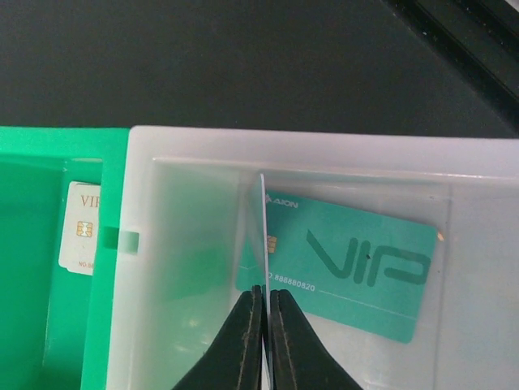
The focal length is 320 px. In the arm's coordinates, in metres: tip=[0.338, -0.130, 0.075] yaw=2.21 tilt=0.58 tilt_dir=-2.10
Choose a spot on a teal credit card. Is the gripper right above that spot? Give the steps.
Teal credit card: pixel (353, 266)
Going straight down, the gripper lands at: (265, 306)
Offset right in the image ≈ 0.026 m
Offset up in the image ≈ 0.005 m
Image right, in the arm's axes = (cos(yaw), sin(yaw)) = (cos(2.21), sin(2.21)) = (-0.597, 0.803)
Image up, in the arm's axes = (-sin(yaw), cos(yaw)) = (-0.803, -0.597)
Move = offset right × image right + offset up × image up = 0.026 × (-0.597, 0.803) + 0.005 × (-0.803, -0.597) = (-0.020, 0.018) m
Goal = tip + move = (0.338, -0.130) + (-0.020, 0.018) = (0.318, -0.112) m
Distance to move = √((-0.020)² + 0.018²) = 0.027 m
Lined up (within 0.02 m)? 0.027 ≥ 0.02, so no
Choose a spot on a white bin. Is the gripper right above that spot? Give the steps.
White bin: pixel (188, 178)
Going straight down, the gripper lands at: (265, 306)
Offset right in the image ≈ -0.026 m
Offset up in the image ≈ 0.040 m
Image right, in the arm's axes = (cos(yaw), sin(yaw)) = (cos(2.21), sin(2.21)) = (-0.597, 0.803)
Image up, in the arm's axes = (-sin(yaw), cos(yaw)) = (-0.803, -0.597)
Move = offset right × image right + offset up × image up = -0.026 × (-0.597, 0.803) + 0.040 × (-0.803, -0.597) = (-0.017, -0.045) m
Goal = tip + move = (0.338, -0.130) + (-0.017, -0.045) = (0.321, -0.175) m
Distance to move = √((-0.017)² + (-0.045)²) = 0.048 m
Lined up (within 0.02 m)? 0.048 ≥ 0.02, so no
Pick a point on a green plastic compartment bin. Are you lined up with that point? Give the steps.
Green plastic compartment bin: pixel (54, 309)
Going straight down, the gripper lands at: (265, 306)
Offset right in the image ≈ -0.152 m
Offset up in the image ≈ -0.027 m
Image right, in the arm's axes = (cos(yaw), sin(yaw)) = (cos(2.21), sin(2.21)) = (-0.597, 0.803)
Image up, in the arm's axes = (-sin(yaw), cos(yaw)) = (-0.803, -0.597)
Move = offset right × image right + offset up × image up = -0.152 × (-0.597, 0.803) + (-0.027) × (-0.803, -0.597) = (0.112, -0.106) m
Goal = tip + move = (0.338, -0.130) + (0.112, -0.106) = (0.450, -0.236) m
Distance to move = √(0.112² + (-0.106)²) = 0.154 m
Lined up (within 0.02 m)? 0.154 ≥ 0.02, so no
